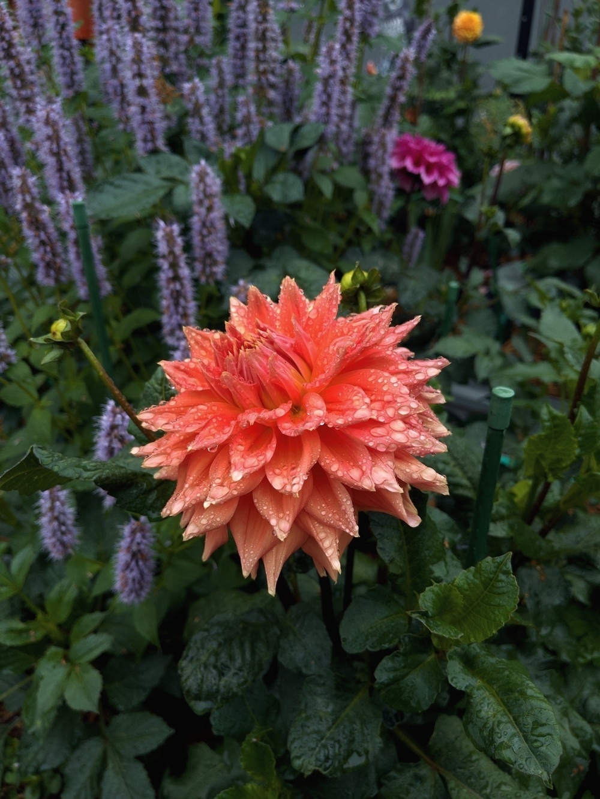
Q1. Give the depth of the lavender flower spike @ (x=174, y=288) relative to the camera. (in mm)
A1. ~755 millimetres.

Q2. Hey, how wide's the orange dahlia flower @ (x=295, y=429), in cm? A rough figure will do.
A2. ~17 centimetres.

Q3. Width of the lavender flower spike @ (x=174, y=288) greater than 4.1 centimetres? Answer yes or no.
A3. No.

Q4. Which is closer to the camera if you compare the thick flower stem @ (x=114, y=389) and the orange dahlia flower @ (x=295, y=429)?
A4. The orange dahlia flower.

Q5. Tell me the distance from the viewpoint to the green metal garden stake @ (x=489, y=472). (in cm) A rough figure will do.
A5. ~55 centimetres.

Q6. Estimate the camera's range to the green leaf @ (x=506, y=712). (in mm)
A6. ~467 millimetres.

